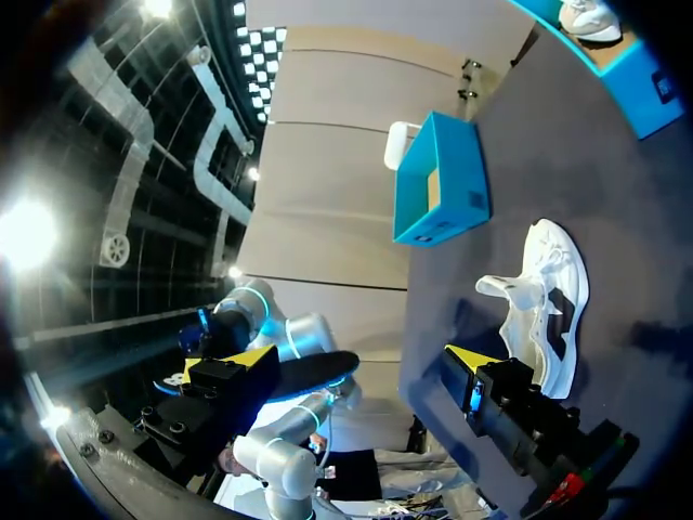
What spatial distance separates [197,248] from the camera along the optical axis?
440.7 cm

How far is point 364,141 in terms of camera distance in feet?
6.026

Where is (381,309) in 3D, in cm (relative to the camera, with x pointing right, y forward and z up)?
(16.3, 185.1, -35.2)

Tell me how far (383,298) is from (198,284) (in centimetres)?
503.6

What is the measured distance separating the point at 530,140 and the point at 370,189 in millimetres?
1690

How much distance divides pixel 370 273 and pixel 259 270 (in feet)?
2.944

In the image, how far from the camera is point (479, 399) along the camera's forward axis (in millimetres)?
68

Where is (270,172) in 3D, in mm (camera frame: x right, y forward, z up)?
(-820, 1802, 838)

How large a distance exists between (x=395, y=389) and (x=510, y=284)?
2.189 metres

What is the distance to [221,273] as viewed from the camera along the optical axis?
5085 mm

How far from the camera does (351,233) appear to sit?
1.901 metres

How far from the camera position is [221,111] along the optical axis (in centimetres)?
365.7

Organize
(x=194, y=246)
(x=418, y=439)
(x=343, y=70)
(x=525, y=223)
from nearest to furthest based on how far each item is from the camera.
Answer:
(x=525, y=223) < (x=343, y=70) < (x=418, y=439) < (x=194, y=246)

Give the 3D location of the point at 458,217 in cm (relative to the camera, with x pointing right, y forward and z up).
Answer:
(22.7, 49.3, 11.6)

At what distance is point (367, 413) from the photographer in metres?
1.928

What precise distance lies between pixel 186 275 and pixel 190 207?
156.9 cm

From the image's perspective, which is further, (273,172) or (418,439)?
(418,439)

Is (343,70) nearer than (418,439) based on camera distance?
Yes

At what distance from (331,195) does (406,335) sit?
1.389 metres

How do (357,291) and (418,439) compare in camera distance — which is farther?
(418,439)

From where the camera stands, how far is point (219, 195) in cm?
469.7

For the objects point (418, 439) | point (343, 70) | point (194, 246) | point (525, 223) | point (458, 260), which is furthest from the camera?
point (194, 246)

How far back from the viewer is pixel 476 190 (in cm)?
47.3
